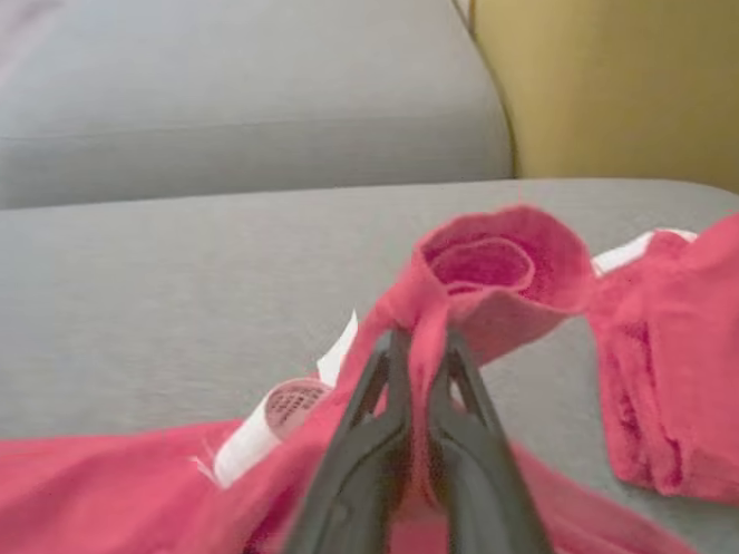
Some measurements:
Along the camera's depth axis, how much farther is the surface at <192, 83> than the surface at <26, 328>? Roughly 11 inches
From the camera's viewpoint, is the surface at <258, 285> closer in than the surface at <327, 50>? Yes
For this image, determine the depth of the surface at <657, 300>. Roughly 9 inches
Tell me how far into the scene the surface at <313, 229> sits, measured from the camera. Roughly 14 inches
